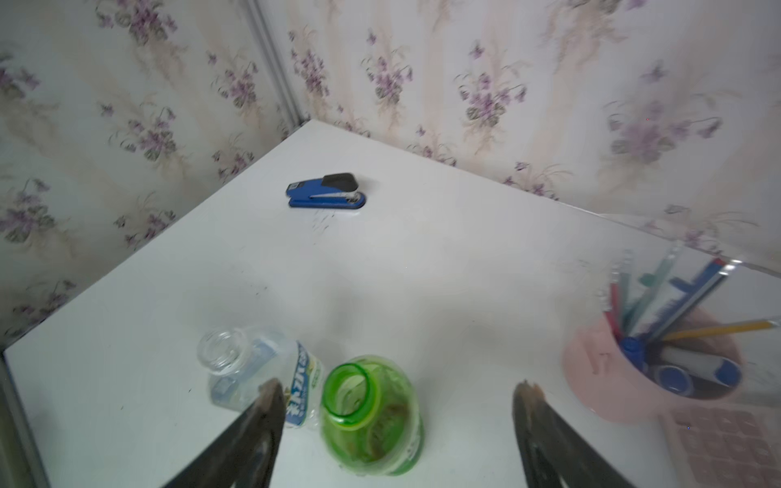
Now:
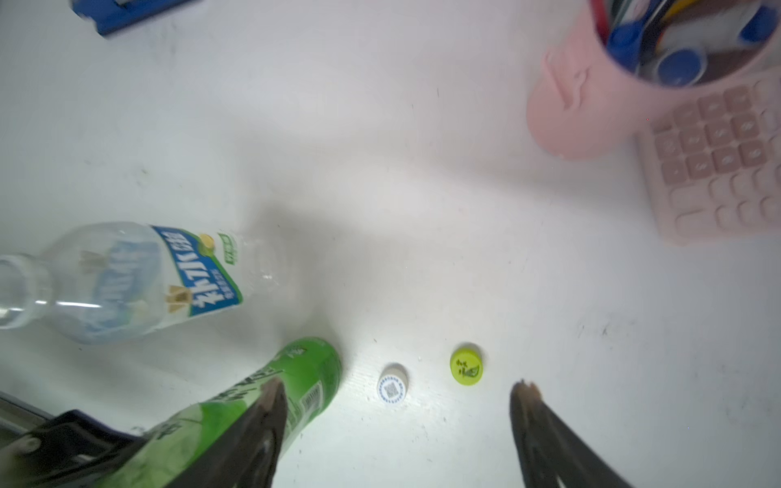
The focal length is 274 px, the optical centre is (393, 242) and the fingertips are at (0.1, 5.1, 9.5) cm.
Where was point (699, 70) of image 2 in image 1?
[687, 387]
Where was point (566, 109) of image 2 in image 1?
[595, 374]
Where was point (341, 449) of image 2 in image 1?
out of view
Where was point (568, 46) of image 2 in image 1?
[594, 333]
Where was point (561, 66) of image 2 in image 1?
[589, 343]
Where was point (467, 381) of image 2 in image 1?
out of view
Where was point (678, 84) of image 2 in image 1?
[674, 390]
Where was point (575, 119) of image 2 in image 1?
[602, 385]
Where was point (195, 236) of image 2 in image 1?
[309, 357]
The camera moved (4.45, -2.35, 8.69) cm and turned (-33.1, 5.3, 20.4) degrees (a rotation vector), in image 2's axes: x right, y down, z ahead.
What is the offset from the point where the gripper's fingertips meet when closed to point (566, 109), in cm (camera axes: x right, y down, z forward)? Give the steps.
In image 1: (595, 374)
Lens distortion: small, but non-square pixels can throw off triangulation
Estimated depth: about 21.2 cm
Right of the camera: about 13.4 cm
Down from the camera: about -9.6 cm
From the fingertips = (right, down, depth) - fingertips = (13.4, -9.6, 21.2) - (0.1, 5.1, 9.5) = (13.3, -14.7, 11.7) cm
Would closing now pinch that exact spot? no
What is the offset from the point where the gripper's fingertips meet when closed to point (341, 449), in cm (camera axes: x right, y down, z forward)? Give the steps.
In image 1: out of view, so can't triangulate
Estimated depth: about 28.5 cm
Right of the camera: about -5.4 cm
Down from the camera: about 20.1 cm
From the fingertips = (right, down, depth) - fingertips = (-5.4, 20.1, 28.5) - (0.1, 5.1, 9.5) = (-5.5, 15.0, 19.0) cm
Would closing now pinch that exact spot? no
